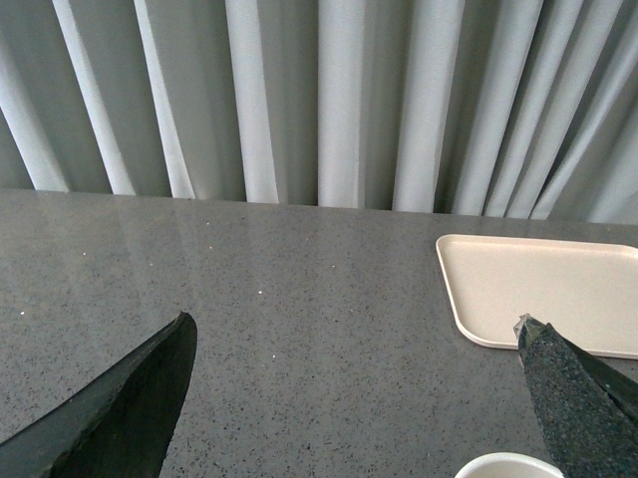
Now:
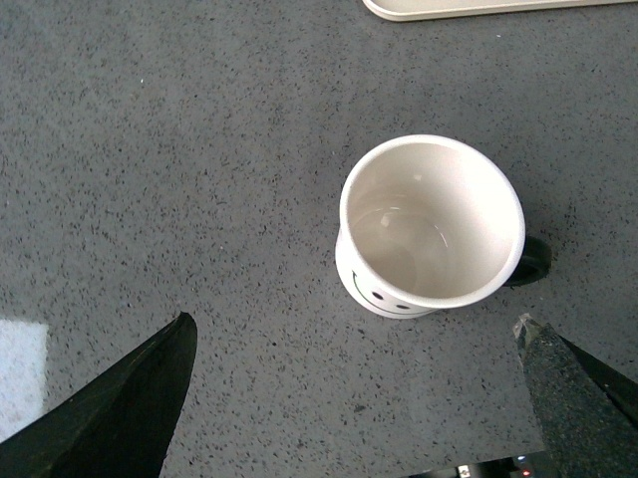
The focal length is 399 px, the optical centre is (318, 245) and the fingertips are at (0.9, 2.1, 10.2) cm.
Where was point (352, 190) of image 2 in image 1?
out of view
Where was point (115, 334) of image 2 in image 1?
out of view
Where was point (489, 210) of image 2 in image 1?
out of view
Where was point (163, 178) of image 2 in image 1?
[271, 444]
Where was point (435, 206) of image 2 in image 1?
out of view
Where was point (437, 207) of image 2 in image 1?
out of view
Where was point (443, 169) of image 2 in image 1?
out of view
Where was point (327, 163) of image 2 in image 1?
[422, 465]
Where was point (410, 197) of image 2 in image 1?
out of view
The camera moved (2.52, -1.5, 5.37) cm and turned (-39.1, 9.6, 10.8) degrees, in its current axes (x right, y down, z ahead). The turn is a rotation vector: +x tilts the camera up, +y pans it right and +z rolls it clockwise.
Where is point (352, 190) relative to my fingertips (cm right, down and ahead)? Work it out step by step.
In image 1: out of view, so can't triangulate
Depth ≈ 19.6 cm
Right of the camera = (x − centre x) × depth / focal length = (352 − 318) × 19.6 / 399 = 1.7 cm
Down from the camera = (y − centre y) × depth / focal length = (190 − 245) × 19.6 / 399 = -2.7 cm
Offset = (right, down, depth) − fingertips = (1.7, -2.7, 19.6) − (0.9, 2.1, 10.2) = (0.8, -4.8, 9.4) cm
If I closed now, would that point be between the fingertips? no
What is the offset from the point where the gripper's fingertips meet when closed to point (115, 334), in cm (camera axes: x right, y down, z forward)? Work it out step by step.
In image 1: out of view, so can't triangulate
Depth ≈ 25.1 cm
Right of the camera ≈ -12.9 cm
Down from the camera ≈ 5.7 cm
Offset = (right, down, depth) − fingertips = (-12.9, 5.7, 25.1) − (0.9, 2.1, 10.2) = (-13.8, 3.6, 14.9) cm
If I closed now, would that point be between the fingertips? no
